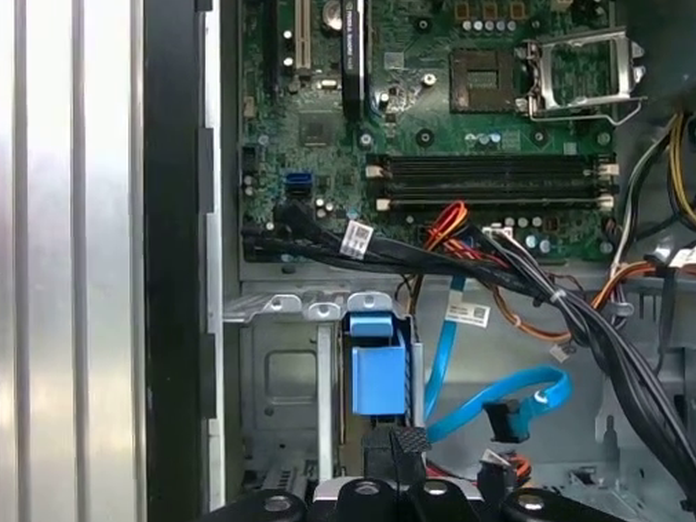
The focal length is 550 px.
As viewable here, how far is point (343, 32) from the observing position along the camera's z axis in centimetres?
28.7

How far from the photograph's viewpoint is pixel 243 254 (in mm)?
358

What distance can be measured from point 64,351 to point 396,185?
0.252 m

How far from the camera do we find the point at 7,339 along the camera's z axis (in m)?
0.377

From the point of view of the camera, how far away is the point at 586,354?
374mm

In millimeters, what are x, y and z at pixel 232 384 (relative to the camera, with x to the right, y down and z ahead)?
(-71, 76, 341)

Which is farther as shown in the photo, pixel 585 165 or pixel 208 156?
pixel 585 165

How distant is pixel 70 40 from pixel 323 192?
0.206 meters

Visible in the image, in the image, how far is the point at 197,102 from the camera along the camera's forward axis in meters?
0.199

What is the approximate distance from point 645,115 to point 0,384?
47.0 centimetres

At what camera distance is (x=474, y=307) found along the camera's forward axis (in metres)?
0.315

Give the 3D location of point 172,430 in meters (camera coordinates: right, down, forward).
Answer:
(-0.063, 0.061, 0.200)

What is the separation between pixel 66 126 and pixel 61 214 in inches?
2.40

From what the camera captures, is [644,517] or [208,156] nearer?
[208,156]

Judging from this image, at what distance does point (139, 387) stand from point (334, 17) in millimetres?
280

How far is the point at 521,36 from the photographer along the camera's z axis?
1.166 ft

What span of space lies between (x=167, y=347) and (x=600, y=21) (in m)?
0.339

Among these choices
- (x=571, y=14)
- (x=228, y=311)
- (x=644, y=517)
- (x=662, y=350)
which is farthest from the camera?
(x=571, y=14)

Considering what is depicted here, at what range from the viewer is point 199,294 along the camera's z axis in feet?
0.659

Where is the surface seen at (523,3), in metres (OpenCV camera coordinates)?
(0.116, -0.170, 0.352)

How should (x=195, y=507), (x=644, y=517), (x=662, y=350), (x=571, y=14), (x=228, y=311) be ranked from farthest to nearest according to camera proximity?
(x=571, y=14) → (x=644, y=517) → (x=662, y=350) → (x=228, y=311) → (x=195, y=507)

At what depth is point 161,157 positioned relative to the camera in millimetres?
198

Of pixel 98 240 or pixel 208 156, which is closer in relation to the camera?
pixel 208 156
